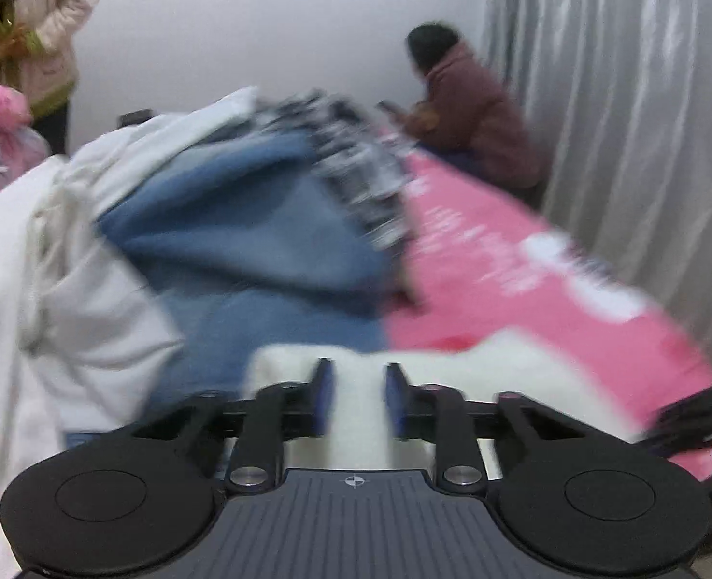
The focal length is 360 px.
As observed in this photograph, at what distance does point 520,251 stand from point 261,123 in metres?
0.354

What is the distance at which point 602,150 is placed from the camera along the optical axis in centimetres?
102.1

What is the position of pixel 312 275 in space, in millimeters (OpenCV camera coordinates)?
(-31, -10, 259)

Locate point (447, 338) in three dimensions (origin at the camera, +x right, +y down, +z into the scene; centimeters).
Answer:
(8.1, 4.3, 31.2)

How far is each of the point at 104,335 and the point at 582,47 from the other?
1563 mm

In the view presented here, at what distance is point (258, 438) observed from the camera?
73 millimetres

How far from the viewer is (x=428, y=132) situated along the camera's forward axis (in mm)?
1210

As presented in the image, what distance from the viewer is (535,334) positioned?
315mm

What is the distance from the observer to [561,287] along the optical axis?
0.383 metres

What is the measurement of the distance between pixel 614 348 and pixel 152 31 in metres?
1.807

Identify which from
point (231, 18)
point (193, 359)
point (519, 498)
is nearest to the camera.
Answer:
point (519, 498)

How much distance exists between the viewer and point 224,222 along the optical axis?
0.231 meters

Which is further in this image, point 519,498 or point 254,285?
point 254,285

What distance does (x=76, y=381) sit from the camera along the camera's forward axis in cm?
17.5

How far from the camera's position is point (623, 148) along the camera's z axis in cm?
92.8

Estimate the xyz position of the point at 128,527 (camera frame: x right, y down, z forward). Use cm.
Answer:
(-3.7, 3.9, 4.0)

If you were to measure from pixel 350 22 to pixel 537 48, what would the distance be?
829 mm

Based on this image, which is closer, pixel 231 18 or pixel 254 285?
pixel 254 285

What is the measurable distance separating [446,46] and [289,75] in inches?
28.43

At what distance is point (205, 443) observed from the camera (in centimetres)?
7.4

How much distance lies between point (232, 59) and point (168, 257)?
59.52 inches

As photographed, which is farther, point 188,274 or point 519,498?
point 188,274

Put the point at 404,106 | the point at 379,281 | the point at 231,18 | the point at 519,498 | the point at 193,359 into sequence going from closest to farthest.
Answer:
the point at 519,498, the point at 193,359, the point at 379,281, the point at 231,18, the point at 404,106
